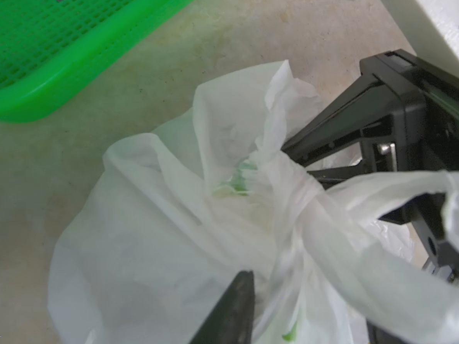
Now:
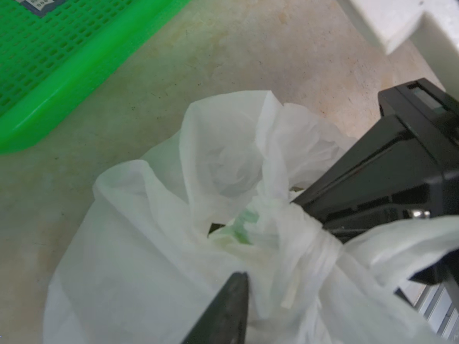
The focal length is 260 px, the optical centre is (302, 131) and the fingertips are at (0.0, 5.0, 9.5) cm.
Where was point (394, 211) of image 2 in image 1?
[365, 146]
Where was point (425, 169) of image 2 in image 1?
[390, 104]
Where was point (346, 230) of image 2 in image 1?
[328, 178]
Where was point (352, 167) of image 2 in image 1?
[332, 112]
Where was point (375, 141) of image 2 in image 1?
[353, 92]
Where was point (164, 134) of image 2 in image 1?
[168, 115]
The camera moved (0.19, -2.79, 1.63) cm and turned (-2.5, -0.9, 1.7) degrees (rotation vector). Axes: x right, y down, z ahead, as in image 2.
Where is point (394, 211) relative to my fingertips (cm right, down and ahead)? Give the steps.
In image 1: (365, 146)
Lens distortion: small
With the camera's turn undone = (365, 146) rotated by (2.5, 0.9, -1.7) degrees = (369, 133)
Shift in y = 133 - 211 = -78 px
Pixels from centre = 133 - 131 = 2 px
Depth = (focal length * move down - pixels from centre * move ahead) / shift = (260 * (-2.79) - 2 * 1.63) / (-78) = (-725.4 - 3.26) / (-78) = -728.66 / (-78) = 9.3 cm
Right of the camera: about 3.3 cm
Down from the camera: about 2.7 cm
Offset = (right, down, depth) - fingertips = (3.3, 2.7, 9.3) - (0.0, 5.0, 9.5) = (3.3, -2.3, -0.2) cm
Is that point where the fingertips would close? no
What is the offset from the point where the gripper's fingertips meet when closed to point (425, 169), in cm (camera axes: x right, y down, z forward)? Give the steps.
In image 1: (390, 104)
Lens distortion: small
With the camera's turn undone = (390, 104) rotated by (2.5, 0.9, -1.7) degrees = (394, 90)
Shift in y = 90 - 169 = -79 px
Pixels from centre = 90 - 131 = -41 px
Depth = (focal length * move down - pixels from centre * move ahead) / shift = (260 * (-2.79) - (-41) * 1.63) / (-79) = (-725.4 - (-66.83)) / (-79) = -658.57 / (-79) = 8.3 cm
Right of the camera = (x - centre x) * depth / focal length = (425 - 302) * 8.3 / 260 = 3.9 cm
Down from the camera = (y - centre y) * depth / focal length = (169 - 131) * 8.3 / 260 = 1.2 cm
Offset = (right, down, depth) - fingertips = (3.9, 1.2, 8.3) - (0.0, 5.0, 9.5) = (3.9, -3.8, -1.2) cm
Is that point where the fingertips would close? no
